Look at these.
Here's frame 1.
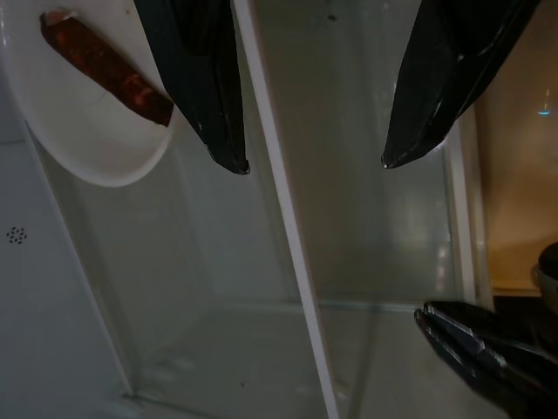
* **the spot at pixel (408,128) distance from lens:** 8.9 centimetres
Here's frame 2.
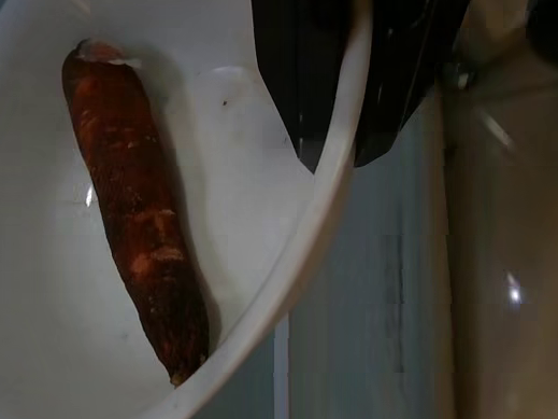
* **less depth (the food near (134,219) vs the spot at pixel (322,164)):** The spot at pixel (322,164)
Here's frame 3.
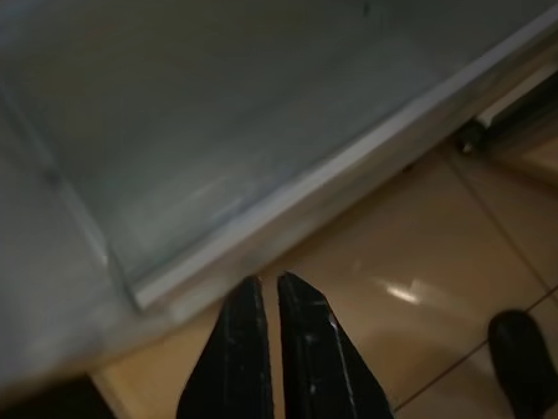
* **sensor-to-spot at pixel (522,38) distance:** 41.1 centimetres
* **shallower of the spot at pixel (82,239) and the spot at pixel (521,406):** The spot at pixel (82,239)
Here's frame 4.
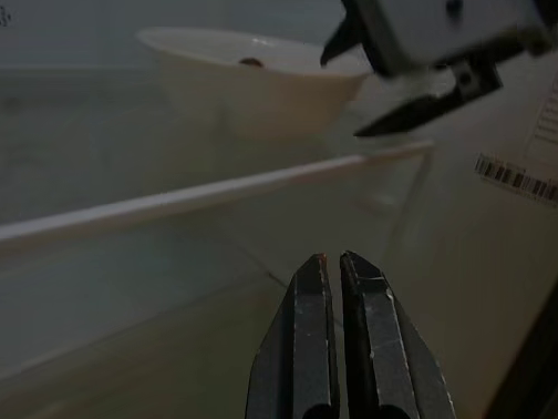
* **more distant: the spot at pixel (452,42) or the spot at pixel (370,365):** The spot at pixel (452,42)
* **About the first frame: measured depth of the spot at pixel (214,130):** 8.3 centimetres
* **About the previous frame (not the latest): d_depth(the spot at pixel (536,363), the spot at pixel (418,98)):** 26.2 centimetres
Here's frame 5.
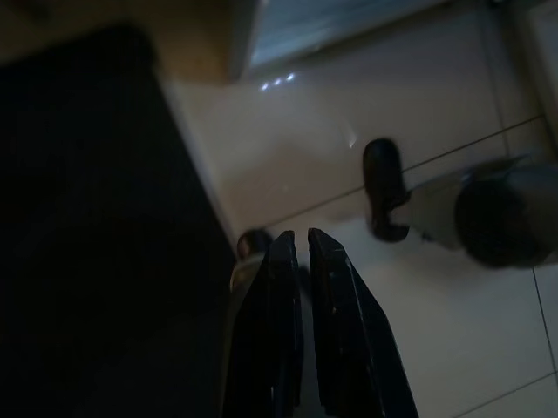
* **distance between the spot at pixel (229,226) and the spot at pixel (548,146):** 61.4 centimetres
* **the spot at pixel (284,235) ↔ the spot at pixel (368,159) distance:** 55.0 centimetres
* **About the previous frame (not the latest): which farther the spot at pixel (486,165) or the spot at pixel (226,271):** The spot at pixel (226,271)
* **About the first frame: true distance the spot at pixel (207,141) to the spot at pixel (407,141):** 5.2 centimetres
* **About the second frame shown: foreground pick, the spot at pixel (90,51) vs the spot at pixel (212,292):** The spot at pixel (212,292)
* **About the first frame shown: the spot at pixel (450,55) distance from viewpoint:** 6.7 centimetres
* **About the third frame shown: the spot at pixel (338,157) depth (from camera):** 36.0 centimetres
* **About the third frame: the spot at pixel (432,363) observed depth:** 65.5 centimetres
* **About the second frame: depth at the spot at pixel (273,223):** 11.7 centimetres
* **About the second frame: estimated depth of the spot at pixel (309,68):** 7.0 centimetres
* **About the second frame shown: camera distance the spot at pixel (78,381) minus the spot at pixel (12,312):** -2.4 centimetres
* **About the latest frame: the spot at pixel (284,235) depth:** 9.6 centimetres
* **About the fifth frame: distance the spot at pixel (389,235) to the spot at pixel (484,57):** 36.6 centimetres
